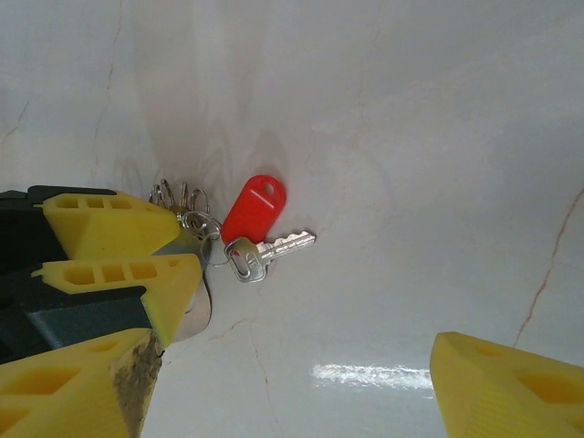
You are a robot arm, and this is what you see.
Input: Is the red tag narrow enough for the robot's fingers, which open to 5 centimeters?
Output: yes
Input: Camera directions only: what left/right, up/down and forward/back move takes the metal key at pixel [250, 259] to the red tag at pixel [258, 205]?
Output: right: 0.6 centimeters; up: 2.8 centimeters; back: 1.5 centimeters
